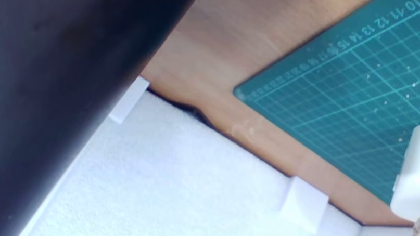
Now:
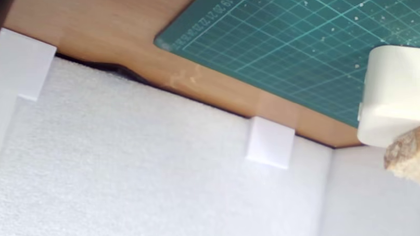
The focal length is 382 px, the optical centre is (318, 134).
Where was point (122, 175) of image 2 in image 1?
[169, 202]
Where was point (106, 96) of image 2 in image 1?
[177, 131]
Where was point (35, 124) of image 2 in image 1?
[113, 141]
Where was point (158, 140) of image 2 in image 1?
[208, 178]
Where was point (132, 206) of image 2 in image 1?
[171, 232]
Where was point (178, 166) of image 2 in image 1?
[218, 205]
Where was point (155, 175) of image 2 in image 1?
[197, 209]
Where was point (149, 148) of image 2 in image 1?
[199, 183]
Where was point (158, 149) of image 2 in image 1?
[206, 186]
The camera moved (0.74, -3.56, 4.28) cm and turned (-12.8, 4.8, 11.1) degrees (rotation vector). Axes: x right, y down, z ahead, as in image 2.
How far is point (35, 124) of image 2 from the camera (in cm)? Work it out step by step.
Match in image 1: (113, 141)
Lens distortion: small
With the camera's turn undone = (113, 141) rotated by (12.8, -4.8, -11.1) degrees = (65, 99)
Disparity in x = 65 - 35 = 30 px
Pixels from centre = 65 - 318 = -253 px
Depth = (focal length * move right - pixels from centre * move ahead) / disparity = (382 * 0.74 - (-253) * 4.28) / 30 = (282.68 - (-1082.84)) / 30 = 1365.52 / 30 = 45.5 cm
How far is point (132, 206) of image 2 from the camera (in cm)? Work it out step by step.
Match in image 1: (171, 232)
Lens distortion: small
With the camera's turn undone = (171, 232) rotated by (12.8, -4.8, -11.1) degrees = (153, 176)
Disparity in y = 176 - 206 = -30 px
Pixels from centre = 176 - 134 = 42 px
Depth = (focal length * move down - pixels from centre * move ahead) / disparity = (382 * (-3.56) - 42 * 4.28) / (-30) = (-1359.92 - 179.76) / (-30) = -1539.68 / (-30) = 51.3 cm
